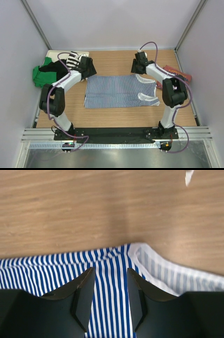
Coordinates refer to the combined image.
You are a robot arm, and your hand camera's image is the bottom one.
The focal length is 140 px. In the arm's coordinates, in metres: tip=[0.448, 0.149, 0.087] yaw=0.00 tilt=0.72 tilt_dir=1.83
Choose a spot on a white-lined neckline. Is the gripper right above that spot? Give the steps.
White-lined neckline: at (165, 271)
Going straight down, the gripper lands at: (119, 257)
Offset right in the picture ≈ 0.068 m
Offset up in the picture ≈ -0.018 m
Picture right, in the arm's axes = (cos(yaw), sin(yaw)) = (cos(0.00), sin(0.00)) = (1.000, 0.000)
Picture up, in the arm's axes = (-sin(yaw), cos(yaw)) = (0.000, 1.000)
Move = offset right × picture right + offset up × picture up = 0.068 × (1.000, 0.000) + (-0.018) × (0.000, 1.000) = (0.068, -0.018) m
Goal = tip + move = (0.448, 0.149) + (0.068, -0.018) = (0.516, 0.131) m
Distance to move = √(0.068² + (-0.018)²) = 0.070 m
Lined up (within 0.02 m)? 0.070 ≥ 0.02, so no
